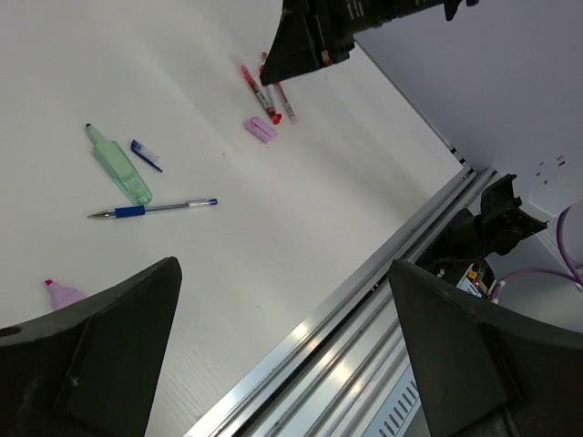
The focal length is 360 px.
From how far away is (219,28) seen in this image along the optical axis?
1.919ft

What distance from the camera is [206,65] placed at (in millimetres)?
531

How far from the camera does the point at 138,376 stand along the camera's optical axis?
10.7 cm

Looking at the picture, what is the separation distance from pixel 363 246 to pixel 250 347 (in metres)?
0.22

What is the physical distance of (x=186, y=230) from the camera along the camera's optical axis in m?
0.40

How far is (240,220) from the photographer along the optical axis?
0.44 m

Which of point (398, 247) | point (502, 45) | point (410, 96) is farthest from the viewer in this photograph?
point (410, 96)

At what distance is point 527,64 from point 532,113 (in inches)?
3.75

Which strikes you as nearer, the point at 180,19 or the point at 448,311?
the point at 448,311

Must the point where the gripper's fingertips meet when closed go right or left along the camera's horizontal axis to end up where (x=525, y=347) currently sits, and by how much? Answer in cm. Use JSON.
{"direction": "right", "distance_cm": 4.4}

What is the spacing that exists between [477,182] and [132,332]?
78.0cm

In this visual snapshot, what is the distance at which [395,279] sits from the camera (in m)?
0.14

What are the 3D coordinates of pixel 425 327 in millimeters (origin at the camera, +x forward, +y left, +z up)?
(110, -41, -33)

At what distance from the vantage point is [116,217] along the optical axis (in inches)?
14.42

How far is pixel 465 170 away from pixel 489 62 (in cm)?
22.2

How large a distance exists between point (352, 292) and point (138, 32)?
0.47 meters

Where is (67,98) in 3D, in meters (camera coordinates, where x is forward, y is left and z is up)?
(0.404, 0.259, 0.142)

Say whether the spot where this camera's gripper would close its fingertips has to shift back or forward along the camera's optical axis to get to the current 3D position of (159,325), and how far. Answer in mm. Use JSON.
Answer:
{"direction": "back", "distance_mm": 25}

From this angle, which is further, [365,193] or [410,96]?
[410,96]

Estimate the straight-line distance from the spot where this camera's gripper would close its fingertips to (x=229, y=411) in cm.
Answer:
25.4

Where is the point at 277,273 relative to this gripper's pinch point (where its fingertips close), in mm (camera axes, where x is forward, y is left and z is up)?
(278, 17, -43)

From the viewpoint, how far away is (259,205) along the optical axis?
46.0 centimetres

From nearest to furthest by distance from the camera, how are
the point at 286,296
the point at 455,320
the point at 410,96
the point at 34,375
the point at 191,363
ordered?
the point at 34,375
the point at 455,320
the point at 191,363
the point at 286,296
the point at 410,96

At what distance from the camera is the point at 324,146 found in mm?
571

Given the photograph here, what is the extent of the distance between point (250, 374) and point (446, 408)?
297mm

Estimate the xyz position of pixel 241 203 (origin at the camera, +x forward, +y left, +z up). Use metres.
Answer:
(0.449, 0.064, 0.023)

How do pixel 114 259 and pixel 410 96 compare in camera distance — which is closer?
pixel 114 259
